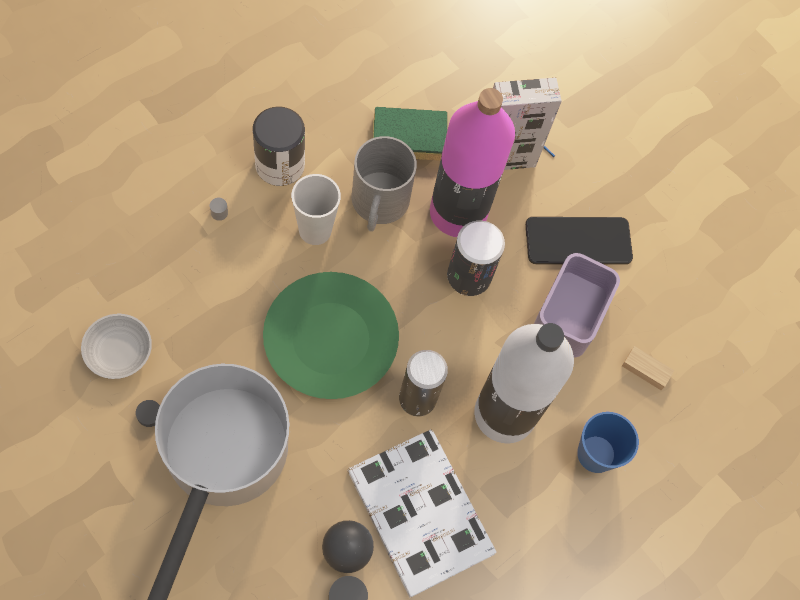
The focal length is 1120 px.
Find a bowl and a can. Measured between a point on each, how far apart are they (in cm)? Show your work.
Bowl: pixel (116, 346), depth ≈ 154.9 cm
Can: pixel (279, 145), depth ≈ 156.9 cm
Gap across the image ≈ 36.0 cm
Depth gap = 156.9 − 154.9 = 2.0 cm
Total distance = √(gap across the image² + depth gap²) = √(36.0² + 2.0²) = 36.1 cm
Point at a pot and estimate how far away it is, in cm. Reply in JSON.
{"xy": [218, 447], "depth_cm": 150.7}
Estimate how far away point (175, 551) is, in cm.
134.7
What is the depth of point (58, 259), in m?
1.595
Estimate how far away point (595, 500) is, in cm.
152.6
